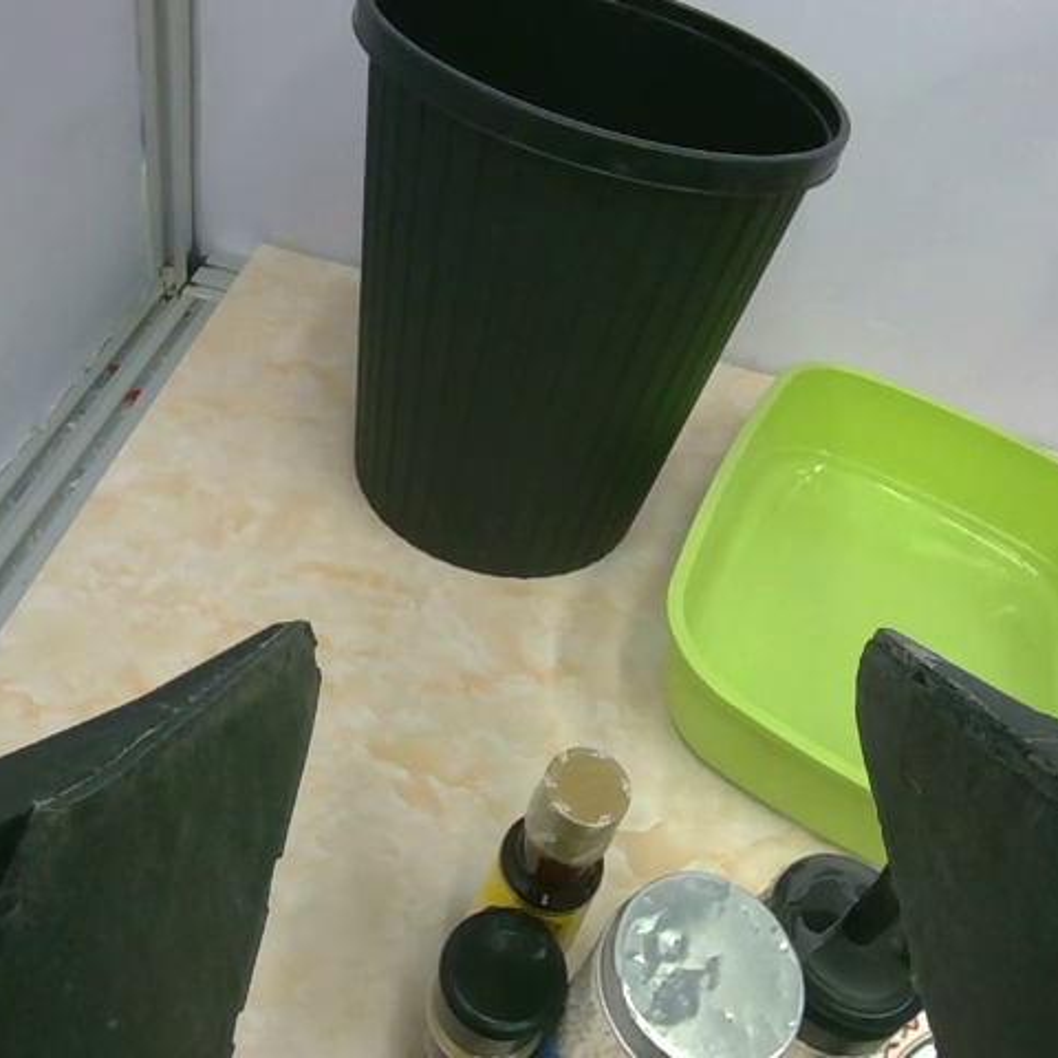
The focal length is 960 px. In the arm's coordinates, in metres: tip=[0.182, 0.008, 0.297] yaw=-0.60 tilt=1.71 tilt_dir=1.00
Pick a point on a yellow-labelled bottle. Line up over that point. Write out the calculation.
Yellow-labelled bottle: at (545, 871)
Going straight down, the gripper lands: below the image
Error right in the image ≈ 0.032 m
Error up in the image ≈ 0.057 m
Image right, in the arm's axes = (cos(yaw), sin(yaw)) = (cos(-0.60), sin(-0.60)) = (0.825, -0.565)
Image up, in the arm's axes = (-sin(yaw), cos(yaw)) = (0.565, 0.825)
Move = error right × image right + error up × image up = 0.032 × (0.825, -0.565) + 0.057 × (0.565, 0.825) = (0.059, 0.029) m
New position = tip + move = (0.182, 0.008) + (0.059, 0.029) = (0.241, 0.037) m
Length of the move = √(0.059² + 0.029²) = 0.066 m
Already lined up (within 0.02 m)? 0.066 ≥ 0.02, so no
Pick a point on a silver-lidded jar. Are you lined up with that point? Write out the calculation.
Silver-lidded jar: at (688, 979)
Going straight down, the gripper lands: below the image
Error right in the image ≈ 0.067 m
Error up in the image ≈ 0.013 m
Image right, in the arm's axes = (cos(yaw), sin(yaw)) = (cos(-0.60), sin(-0.60)) = (0.825, -0.565)
Image up, in the arm's axes = (-sin(yaw), cos(yaw)) = (0.565, 0.825)
Move = error right × image right + error up × image up = 0.067 × (0.825, -0.565) + 0.013 × (0.565, 0.825) = (0.063, -0.027) m
New position = tip + move = (0.182, 0.008) + (0.063, -0.027) = (0.245, -0.019) m
Length of the move = √(0.063² + (-0.027)²) = 0.069 m
Lined up (within 0.02 m)? 0.069 ≥ 0.02, so no
